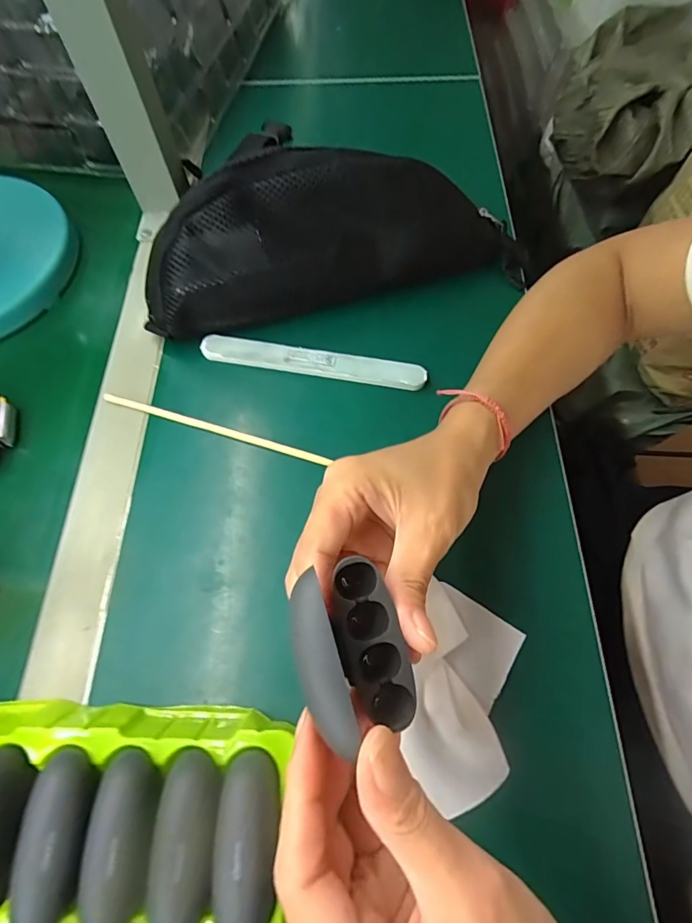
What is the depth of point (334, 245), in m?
0.291
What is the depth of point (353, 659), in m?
0.150
